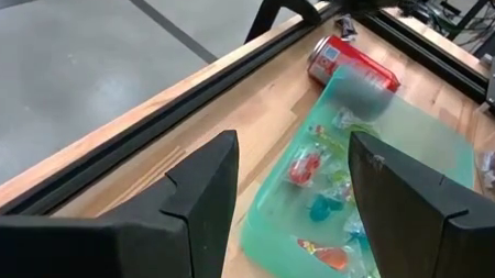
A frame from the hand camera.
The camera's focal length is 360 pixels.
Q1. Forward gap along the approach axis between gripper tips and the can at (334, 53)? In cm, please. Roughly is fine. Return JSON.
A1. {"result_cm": 37}

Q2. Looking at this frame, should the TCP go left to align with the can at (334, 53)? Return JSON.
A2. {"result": false}

